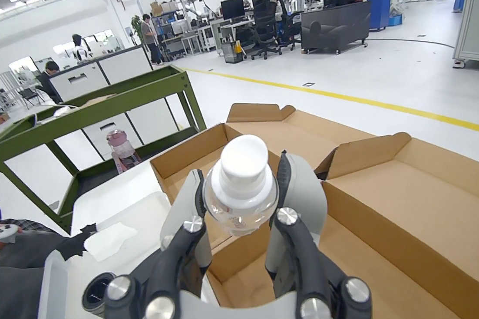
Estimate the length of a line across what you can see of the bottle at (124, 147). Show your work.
Physical size: about 8.8 cm
Opposite edges: (112, 154), (131, 144)
Size in the image = sqrt((131 - 112)^2 + (154 - 144)^2) = 21 px
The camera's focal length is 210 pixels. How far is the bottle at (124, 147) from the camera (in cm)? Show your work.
Depth = focal length * physical size / size in the image = 210 * 8.8 / 21 = 88.0 cm
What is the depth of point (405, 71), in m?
2.193
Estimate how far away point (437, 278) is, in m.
0.209
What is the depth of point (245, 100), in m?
2.525
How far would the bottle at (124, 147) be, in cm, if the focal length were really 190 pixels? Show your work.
Depth = focal length * physical size / size in the image = 190 * 8.8 / 21 = 79.6 cm
